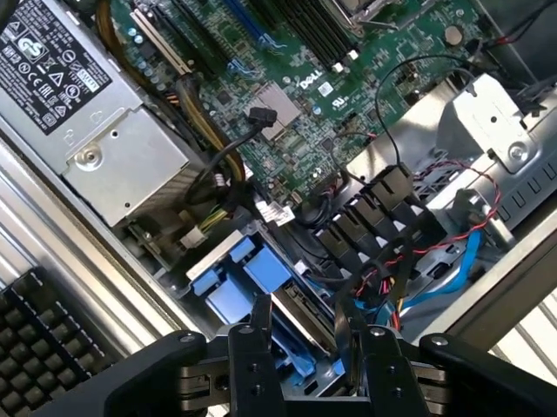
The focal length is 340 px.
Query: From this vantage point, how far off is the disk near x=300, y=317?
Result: Maybe 23.7 centimetres.
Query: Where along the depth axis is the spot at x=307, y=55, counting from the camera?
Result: Around 35.9 centimetres.
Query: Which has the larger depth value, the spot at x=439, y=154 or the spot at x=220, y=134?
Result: The spot at x=439, y=154, I'd say.
